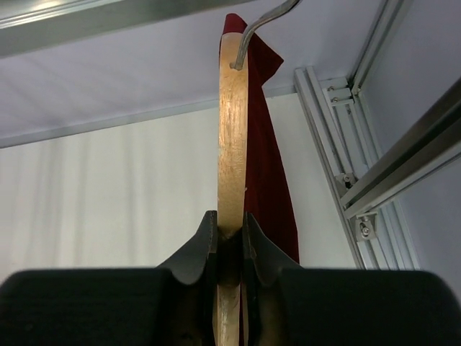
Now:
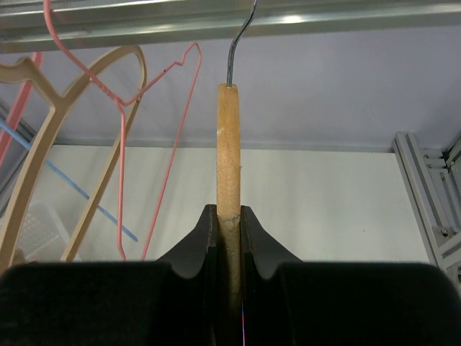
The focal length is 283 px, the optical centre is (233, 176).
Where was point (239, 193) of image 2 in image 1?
moved
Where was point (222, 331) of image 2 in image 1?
moved
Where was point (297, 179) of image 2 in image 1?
[196, 147]
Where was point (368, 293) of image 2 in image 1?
on the gripper
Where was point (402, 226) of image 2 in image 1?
[309, 178]
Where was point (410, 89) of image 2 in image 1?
[291, 17]
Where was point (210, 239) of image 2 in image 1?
on the gripper
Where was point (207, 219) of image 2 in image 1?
on the gripper
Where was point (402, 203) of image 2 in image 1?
[308, 151]
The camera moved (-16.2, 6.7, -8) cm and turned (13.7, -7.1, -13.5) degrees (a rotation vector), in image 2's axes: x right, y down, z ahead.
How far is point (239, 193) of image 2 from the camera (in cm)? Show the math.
In image 1: it moved, so can't triangulate
Depth: about 12.6 cm
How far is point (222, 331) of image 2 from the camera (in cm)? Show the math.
In image 1: it moved, so can't triangulate
Depth: about 10.5 cm
